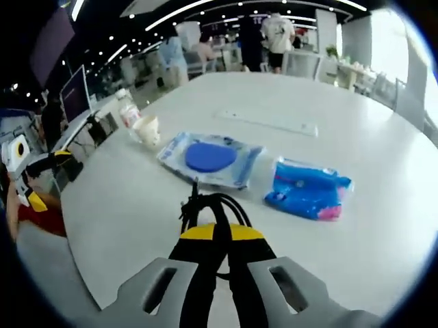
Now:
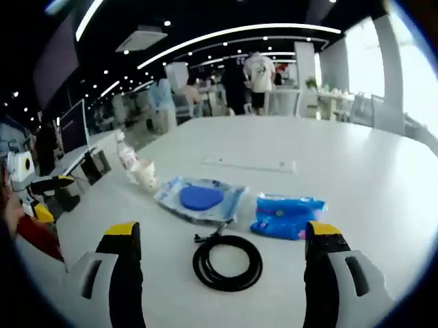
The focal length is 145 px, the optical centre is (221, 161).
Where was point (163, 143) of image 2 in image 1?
[172, 98]
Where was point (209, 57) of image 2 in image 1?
[223, 17]
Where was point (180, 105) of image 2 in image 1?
[192, 62]
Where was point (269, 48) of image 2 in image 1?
[289, 11]
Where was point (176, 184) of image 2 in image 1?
[182, 140]
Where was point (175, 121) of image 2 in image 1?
[187, 78]
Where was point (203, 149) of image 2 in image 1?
[215, 104]
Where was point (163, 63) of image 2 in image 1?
[173, 23]
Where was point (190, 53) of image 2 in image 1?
[202, 12]
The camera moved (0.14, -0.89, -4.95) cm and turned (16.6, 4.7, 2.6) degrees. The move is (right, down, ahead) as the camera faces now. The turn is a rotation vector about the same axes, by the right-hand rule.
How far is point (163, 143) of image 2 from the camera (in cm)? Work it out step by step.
Match in image 1: (172, 98)
Lens distortion: too large to triangulate
Estimated depth ≈ 73.2 cm
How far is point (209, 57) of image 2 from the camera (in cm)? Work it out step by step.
Match in image 1: (223, 17)
Lens distortion: too large to triangulate
Estimated depth ≈ 441.9 cm
